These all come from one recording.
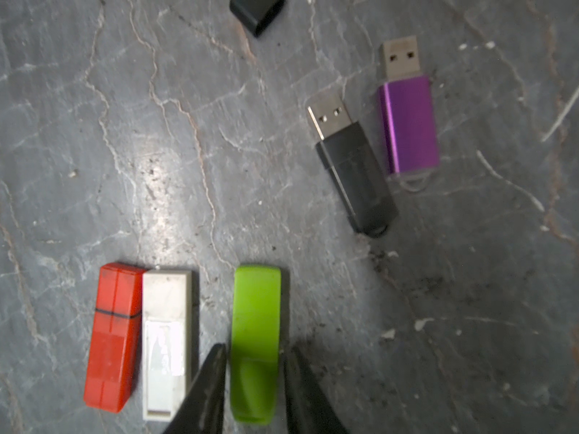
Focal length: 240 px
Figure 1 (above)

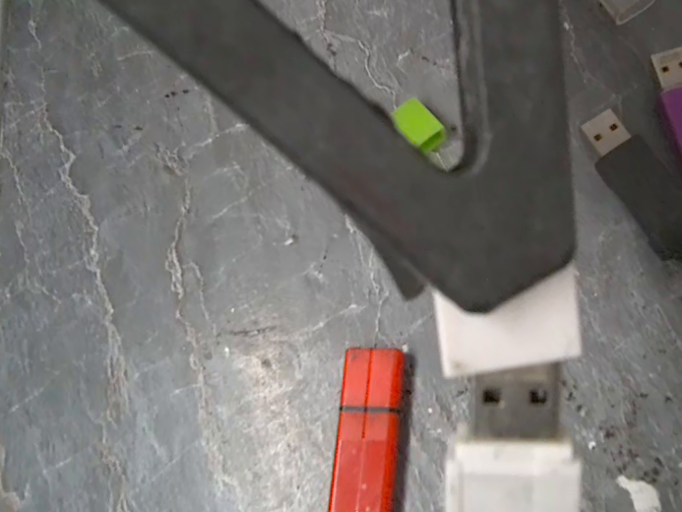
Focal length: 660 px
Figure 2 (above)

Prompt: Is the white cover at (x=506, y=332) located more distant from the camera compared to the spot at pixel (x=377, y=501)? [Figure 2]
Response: no

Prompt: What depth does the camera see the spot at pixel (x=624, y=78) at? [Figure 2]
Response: That's 20.7 centimeters.

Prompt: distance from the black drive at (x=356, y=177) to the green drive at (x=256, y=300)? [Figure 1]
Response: The distance is about 5.7 centimeters.

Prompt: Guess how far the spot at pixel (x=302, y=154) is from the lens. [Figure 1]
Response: 10.0 centimeters or so.

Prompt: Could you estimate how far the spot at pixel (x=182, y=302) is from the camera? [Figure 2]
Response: The camera is 23.4 centimeters from the spot at pixel (x=182, y=302).

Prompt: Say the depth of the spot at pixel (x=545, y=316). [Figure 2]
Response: Roughly 7.9 centimeters from the viewpoint.

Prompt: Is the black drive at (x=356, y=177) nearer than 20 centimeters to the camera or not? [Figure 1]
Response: yes

